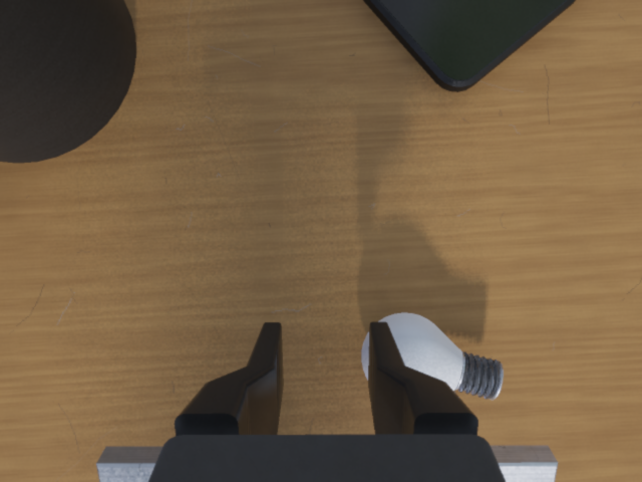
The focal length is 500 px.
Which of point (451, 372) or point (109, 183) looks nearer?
point (451, 372)

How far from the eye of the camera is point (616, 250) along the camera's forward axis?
0.190m

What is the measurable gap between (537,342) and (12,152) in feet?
0.672

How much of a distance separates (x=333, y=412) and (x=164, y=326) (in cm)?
7.1

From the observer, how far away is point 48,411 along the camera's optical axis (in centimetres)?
18.8

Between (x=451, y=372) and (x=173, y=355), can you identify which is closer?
(x=451, y=372)

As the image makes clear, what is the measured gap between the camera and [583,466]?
18.3cm

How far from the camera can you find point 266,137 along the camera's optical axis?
196 millimetres

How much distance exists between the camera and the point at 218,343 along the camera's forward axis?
18.9cm

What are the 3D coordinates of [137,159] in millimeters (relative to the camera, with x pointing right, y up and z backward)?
(-71, 32, -196)

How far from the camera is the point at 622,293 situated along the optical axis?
0.620ft

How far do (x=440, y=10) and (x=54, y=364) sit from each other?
7.80 inches

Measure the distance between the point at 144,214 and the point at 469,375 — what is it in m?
0.132

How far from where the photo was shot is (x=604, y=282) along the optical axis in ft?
0.621

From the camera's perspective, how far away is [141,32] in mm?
201

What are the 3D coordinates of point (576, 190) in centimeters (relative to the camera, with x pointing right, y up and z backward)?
(9.8, 1.9, -19.3)
